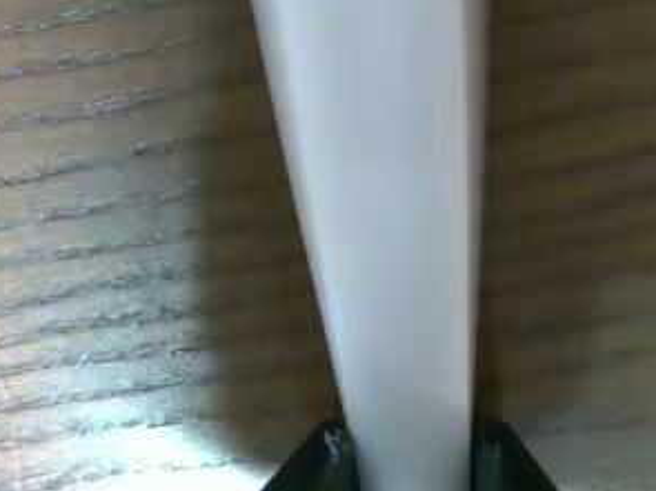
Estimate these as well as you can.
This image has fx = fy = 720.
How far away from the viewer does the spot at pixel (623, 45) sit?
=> 7.7cm
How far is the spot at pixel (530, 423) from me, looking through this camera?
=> 9.4cm
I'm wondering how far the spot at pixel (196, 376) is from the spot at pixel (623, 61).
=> 6.6cm
